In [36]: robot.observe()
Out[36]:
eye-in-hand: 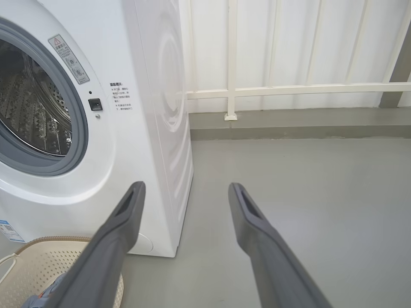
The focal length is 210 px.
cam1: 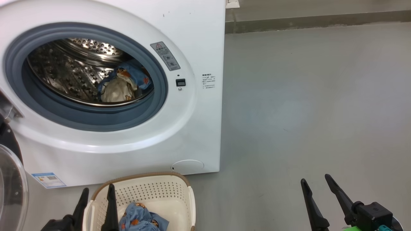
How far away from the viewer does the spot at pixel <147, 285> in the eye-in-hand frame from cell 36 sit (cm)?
It's roughly 52.0 centimetres from the lens.
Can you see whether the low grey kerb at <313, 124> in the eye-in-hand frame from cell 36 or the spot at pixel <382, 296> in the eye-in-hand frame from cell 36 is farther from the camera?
the low grey kerb at <313, 124> in the eye-in-hand frame from cell 36
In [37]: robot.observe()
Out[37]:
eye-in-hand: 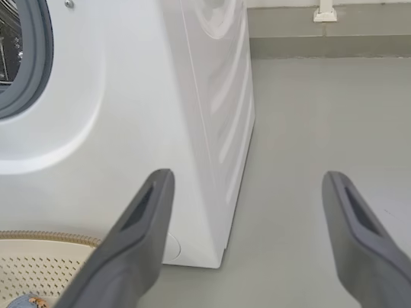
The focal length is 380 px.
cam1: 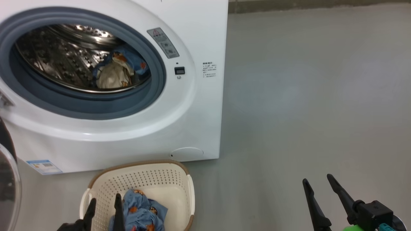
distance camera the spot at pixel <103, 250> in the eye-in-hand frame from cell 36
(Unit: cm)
Roughly 6.2 centimetres from the viewpoint.
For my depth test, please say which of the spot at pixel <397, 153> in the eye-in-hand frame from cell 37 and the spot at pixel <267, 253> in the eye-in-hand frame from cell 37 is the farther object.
It's the spot at pixel <397, 153> in the eye-in-hand frame from cell 37.
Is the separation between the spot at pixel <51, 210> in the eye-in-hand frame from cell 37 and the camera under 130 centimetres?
Yep
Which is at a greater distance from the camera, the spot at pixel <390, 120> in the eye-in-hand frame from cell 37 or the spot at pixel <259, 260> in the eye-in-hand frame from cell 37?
The spot at pixel <390, 120> in the eye-in-hand frame from cell 37 lies farther out.
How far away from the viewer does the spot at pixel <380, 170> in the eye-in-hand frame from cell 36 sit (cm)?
It's 88.0 centimetres away.
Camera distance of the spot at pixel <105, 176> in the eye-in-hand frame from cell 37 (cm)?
Roughly 48.6 centimetres from the viewpoint.
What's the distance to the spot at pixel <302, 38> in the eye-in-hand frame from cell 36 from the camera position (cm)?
Looks like 100.5 centimetres.
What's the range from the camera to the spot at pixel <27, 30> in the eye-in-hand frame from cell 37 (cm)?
Close to 38.1 centimetres.
